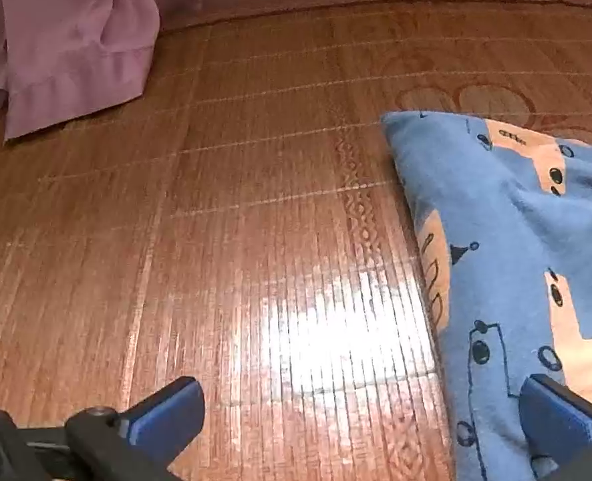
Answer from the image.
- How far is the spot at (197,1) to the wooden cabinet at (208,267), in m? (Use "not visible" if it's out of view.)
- not visible
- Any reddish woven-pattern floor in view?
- yes
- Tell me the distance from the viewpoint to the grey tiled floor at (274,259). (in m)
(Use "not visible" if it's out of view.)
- not visible
